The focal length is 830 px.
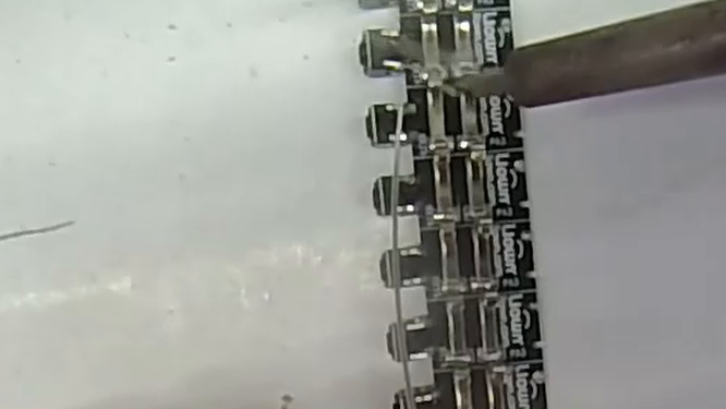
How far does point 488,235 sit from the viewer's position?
5.10 inches

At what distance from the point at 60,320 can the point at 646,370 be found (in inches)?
3.74

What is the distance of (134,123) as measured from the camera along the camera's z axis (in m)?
0.141

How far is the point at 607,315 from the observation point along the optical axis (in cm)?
12.8

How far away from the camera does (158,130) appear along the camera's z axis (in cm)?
14.1

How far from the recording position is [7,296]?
141 millimetres

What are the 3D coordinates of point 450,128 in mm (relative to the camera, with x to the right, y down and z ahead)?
(14, -12, 131)

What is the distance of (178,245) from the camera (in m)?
0.139

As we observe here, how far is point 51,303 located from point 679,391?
4.02 inches

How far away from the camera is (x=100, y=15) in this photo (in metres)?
0.143

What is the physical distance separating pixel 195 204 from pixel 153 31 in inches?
1.11

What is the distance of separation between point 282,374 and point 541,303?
0.142 feet

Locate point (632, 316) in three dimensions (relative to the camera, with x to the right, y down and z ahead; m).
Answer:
(0.043, 0.018, 0.128)

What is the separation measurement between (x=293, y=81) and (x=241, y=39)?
0.035 feet

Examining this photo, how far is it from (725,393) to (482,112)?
2.32 inches

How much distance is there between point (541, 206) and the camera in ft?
0.427

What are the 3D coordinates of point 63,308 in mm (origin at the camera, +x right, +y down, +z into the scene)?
(-48, 17, 141)

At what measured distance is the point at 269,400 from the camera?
0.135 meters
